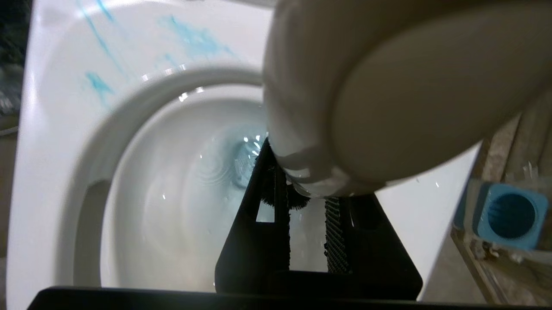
viewer distance to point (x=83, y=56):
0.226 m.
viewer distance to point (x=197, y=41):
0.222 m.
viewer distance to point (x=499, y=292):
0.602 m.
viewer distance to point (x=110, y=137):
0.252 m.
viewer distance to point (x=147, y=112):
0.270 m.
viewer distance to point (x=98, y=41):
0.225 m.
point (x=59, y=144) camera range:
0.231 m.
